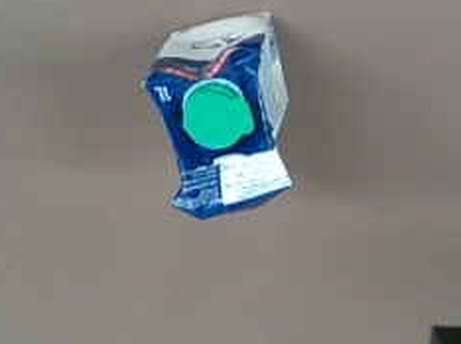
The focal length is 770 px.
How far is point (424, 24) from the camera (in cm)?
55.4
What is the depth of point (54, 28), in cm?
56.4
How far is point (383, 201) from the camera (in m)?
0.58
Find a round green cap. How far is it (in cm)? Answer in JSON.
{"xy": [215, 109], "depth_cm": 36.7}
